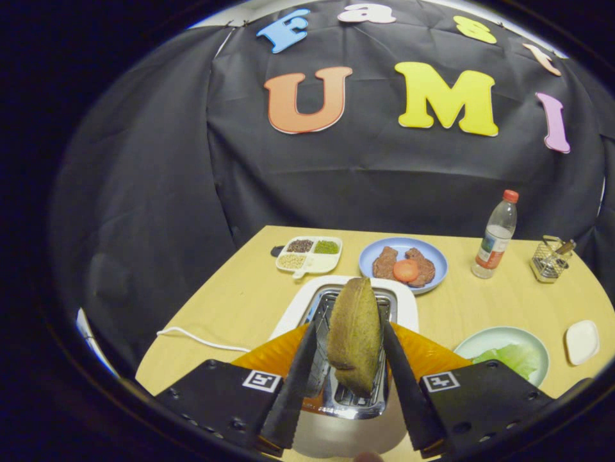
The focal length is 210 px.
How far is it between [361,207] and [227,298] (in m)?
0.535

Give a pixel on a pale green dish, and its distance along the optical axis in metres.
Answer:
[483, 337], 0.192 metres

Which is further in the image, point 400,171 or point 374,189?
point 374,189

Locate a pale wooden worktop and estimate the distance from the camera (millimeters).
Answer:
[227,308], 392 millimeters

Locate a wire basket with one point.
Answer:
[550,260]

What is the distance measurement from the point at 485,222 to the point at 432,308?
53.3 centimetres

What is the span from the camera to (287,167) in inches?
27.99

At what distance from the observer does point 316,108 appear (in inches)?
23.20

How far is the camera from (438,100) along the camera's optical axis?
17.07 inches

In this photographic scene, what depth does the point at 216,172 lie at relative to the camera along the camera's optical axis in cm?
76.8

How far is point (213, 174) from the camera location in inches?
30.10

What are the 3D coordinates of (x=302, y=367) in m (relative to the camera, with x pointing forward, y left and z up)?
(0.082, 0.008, -0.078)

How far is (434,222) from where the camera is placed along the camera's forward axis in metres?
0.631

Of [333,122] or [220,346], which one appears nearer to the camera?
[220,346]

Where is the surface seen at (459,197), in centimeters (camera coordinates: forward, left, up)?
(55.9, -50.9, 13.7)

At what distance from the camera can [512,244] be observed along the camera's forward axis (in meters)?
0.418

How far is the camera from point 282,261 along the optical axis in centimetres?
51.5

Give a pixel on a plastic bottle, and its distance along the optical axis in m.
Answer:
(496, 237), 0.285 m

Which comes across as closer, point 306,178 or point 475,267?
point 475,267

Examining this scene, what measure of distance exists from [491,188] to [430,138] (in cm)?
30.3

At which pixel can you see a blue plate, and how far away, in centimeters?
(374, 250), 49.2 centimeters

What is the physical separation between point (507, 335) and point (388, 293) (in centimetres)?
26.9

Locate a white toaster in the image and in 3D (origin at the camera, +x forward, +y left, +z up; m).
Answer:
(405,310), at (0.155, -0.083, -0.081)
